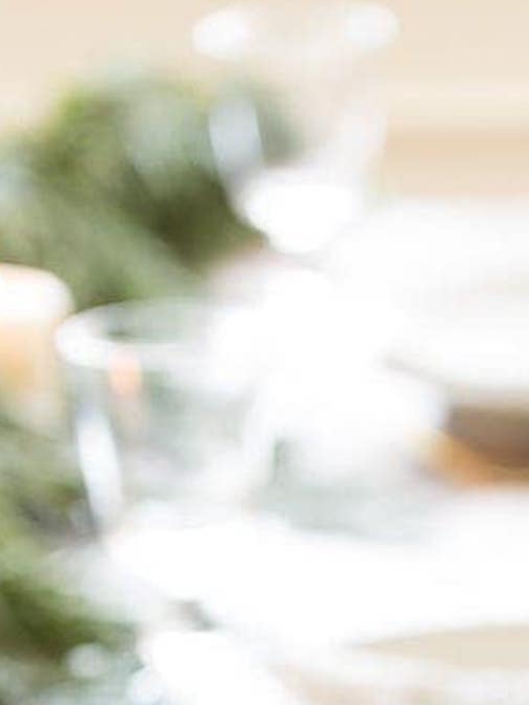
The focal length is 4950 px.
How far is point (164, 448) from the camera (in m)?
2.222
